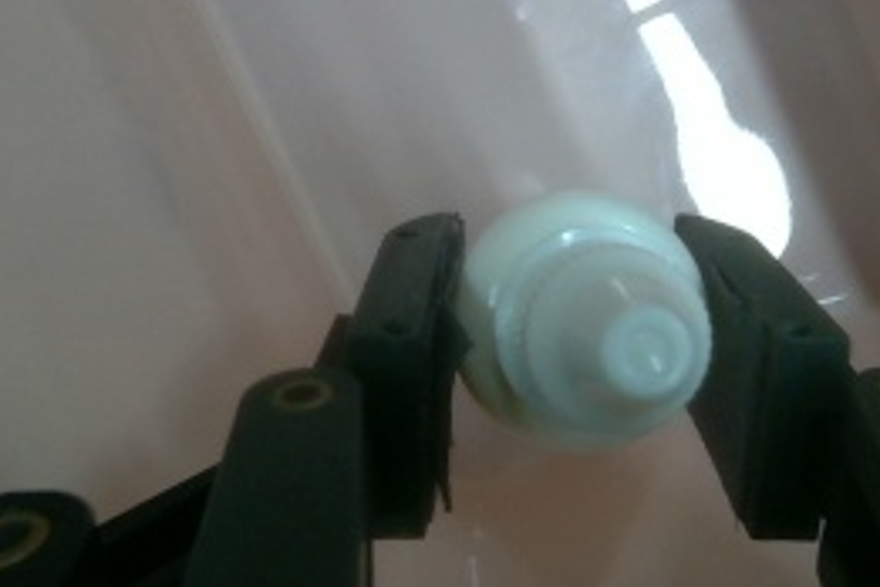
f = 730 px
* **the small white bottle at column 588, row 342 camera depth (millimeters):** 73
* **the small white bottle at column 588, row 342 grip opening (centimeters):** 2.8
